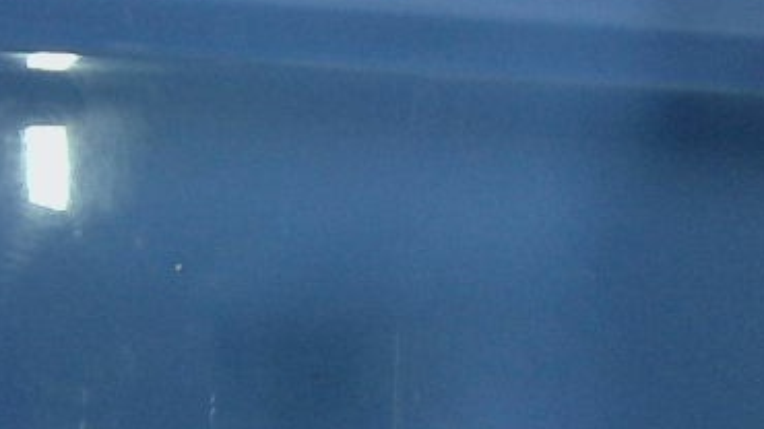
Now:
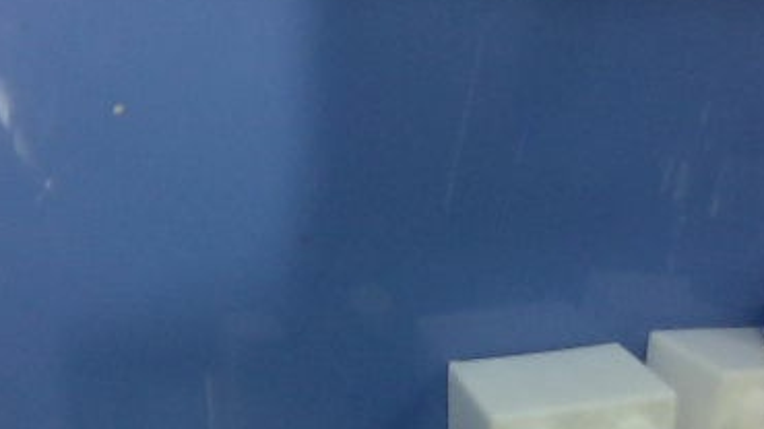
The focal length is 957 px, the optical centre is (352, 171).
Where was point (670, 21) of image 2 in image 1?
[602, 221]
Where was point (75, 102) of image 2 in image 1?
[128, 266]
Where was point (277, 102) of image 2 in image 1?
[275, 272]
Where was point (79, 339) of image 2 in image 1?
out of view
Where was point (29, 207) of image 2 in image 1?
[94, 340]
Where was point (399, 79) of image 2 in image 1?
[371, 259]
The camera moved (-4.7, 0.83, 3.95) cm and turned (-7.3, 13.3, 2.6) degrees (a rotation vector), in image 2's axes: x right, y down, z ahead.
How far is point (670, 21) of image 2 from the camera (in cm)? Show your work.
In image 1: (602, 221)
Lens distortion: small
Without the rotation = (602, 221) rotated by (7.3, -13.3, -2.6) degrees = (374, 93)
Shift in x = 374 − 670 = -296 px
Pixels from centre = 374 − 352 = 22 px
Depth = (focal length × move right − pixels from centre × move ahead) ÷ shift = (957 × (-4.7) − 22 × 3.95) ÷ (-296) = (-4497.9 − 86.9) ÷ (-296) = -4584.8 ÷ (-296) = 15.5 cm
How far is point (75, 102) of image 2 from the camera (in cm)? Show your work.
In image 1: (128, 266)
Lens distortion: small
Without the rotation = (128, 266) rotated by (7.3, -13.3, -2.6) degrees = (-121, 162)
Shift in x = -121 − 75 = -196 px
Pixels from centre = -121 − 352 = -473 px
Depth = (focal length × move right − pixels from centre × move ahead) ÷ shift = (957 × (-4.7) − (-473) × 3.95) ÷ (-196) = (-4497.9 − (-1868.35)) ÷ (-196) = -2629.55 ÷ (-196) = 13.4 cm
